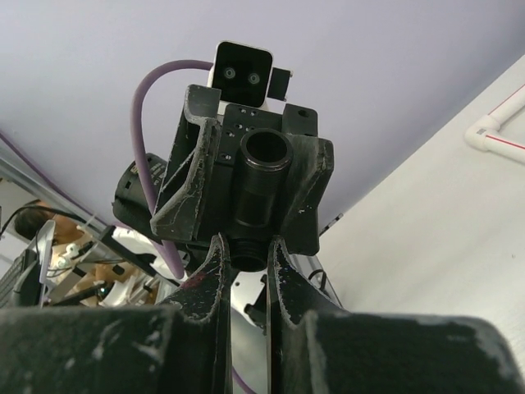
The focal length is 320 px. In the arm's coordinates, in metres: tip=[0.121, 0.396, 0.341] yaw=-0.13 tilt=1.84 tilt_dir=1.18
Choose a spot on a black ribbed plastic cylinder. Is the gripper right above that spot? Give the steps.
Black ribbed plastic cylinder: at (265, 155)
Spot straight below the gripper: (254, 243)
Error right in the image ~ 0.032 m
Error up in the image ~ 0.003 m
Image right, in the arm's axes = (cos(yaw), sin(yaw)) = (cos(-0.13), sin(-0.13)) = (0.992, -0.130)
Image up, in the arm's axes = (-sin(yaw), cos(yaw)) = (0.130, 0.992)
Move = error right * image right + error up * image up = 0.032 * (0.992, -0.130) + 0.003 * (0.130, 0.992) = (0.032, -0.001) m
Target = tip + move = (0.121, 0.396) + (0.032, -0.001) = (0.153, 0.395) m
Length of the move = sqrt(0.032**2 + (-0.001)**2) = 0.032 m
Lined up (within 0.02 m)? 0.032 >= 0.02, so no
